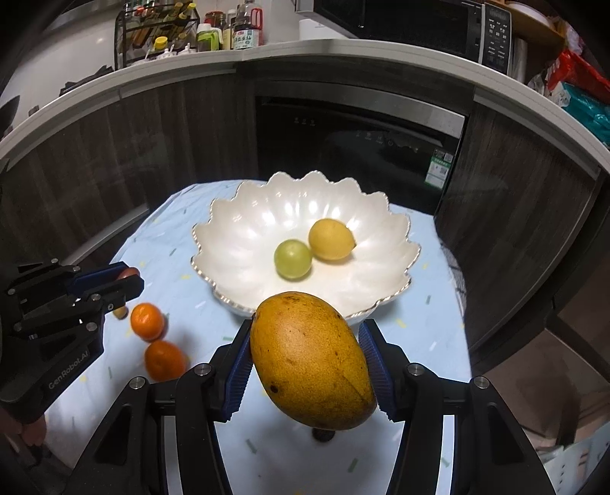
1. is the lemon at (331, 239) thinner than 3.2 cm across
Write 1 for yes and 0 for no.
0
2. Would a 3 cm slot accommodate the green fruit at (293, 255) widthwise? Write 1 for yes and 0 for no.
0
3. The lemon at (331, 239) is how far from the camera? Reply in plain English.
Measured from the camera, the lemon at (331, 239) is 29.2 cm away.
